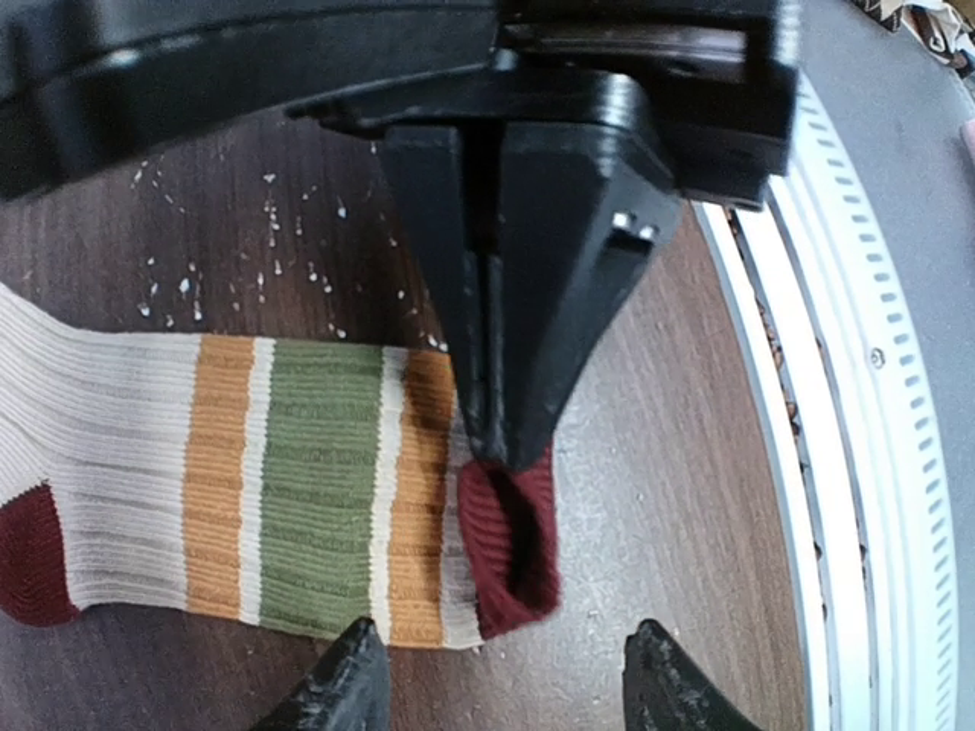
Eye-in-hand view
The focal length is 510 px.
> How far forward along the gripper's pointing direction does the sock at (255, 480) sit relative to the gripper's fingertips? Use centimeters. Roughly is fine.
4 cm
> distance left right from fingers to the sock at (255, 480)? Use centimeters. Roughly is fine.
7 cm to the left
